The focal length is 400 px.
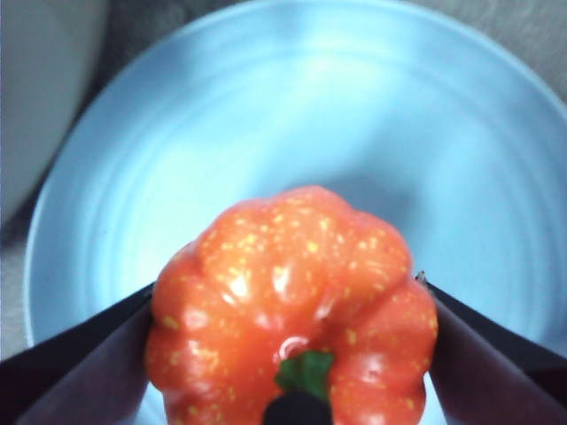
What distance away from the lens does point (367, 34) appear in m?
0.144

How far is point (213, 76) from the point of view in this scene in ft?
0.494

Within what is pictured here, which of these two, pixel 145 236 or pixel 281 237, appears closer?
pixel 281 237

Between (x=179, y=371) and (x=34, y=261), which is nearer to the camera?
(x=179, y=371)

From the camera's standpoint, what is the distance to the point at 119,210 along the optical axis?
15.9cm

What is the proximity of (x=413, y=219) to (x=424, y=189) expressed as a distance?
12 millimetres

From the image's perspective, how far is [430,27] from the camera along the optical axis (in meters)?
0.136

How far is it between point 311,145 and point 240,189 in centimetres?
3.3

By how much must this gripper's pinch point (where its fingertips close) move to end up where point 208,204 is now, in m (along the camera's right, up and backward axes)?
(-0.033, 0.028, -0.028)

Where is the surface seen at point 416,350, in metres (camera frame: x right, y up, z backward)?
(0.029, -0.032, -0.093)

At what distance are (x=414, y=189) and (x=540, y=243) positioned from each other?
4.9 cm

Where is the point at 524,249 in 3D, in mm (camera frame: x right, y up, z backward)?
(88, -14, -151)

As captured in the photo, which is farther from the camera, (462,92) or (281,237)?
(462,92)

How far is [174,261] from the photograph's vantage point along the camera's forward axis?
101 millimetres

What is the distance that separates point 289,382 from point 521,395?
47mm

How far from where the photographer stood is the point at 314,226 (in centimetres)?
9.5

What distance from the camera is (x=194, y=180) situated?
0.529 feet

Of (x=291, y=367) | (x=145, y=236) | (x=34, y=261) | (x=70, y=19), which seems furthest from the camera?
(x=145, y=236)

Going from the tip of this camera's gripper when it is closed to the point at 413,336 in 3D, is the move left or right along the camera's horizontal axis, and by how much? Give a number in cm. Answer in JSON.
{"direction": "right", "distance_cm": 2.9}

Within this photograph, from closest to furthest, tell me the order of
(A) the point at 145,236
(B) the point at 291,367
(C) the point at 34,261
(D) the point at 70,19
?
(B) the point at 291,367, (D) the point at 70,19, (C) the point at 34,261, (A) the point at 145,236

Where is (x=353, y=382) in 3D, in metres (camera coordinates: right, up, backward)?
(0.014, -0.038, -0.089)

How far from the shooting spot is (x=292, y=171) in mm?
160

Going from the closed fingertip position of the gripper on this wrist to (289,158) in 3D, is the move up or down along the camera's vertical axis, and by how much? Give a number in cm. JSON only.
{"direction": "up", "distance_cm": 4.7}

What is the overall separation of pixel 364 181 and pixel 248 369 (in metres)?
0.092

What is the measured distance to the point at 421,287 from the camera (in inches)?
4.08

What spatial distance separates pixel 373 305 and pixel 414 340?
0.012 meters

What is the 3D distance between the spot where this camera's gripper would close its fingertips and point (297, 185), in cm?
4.4
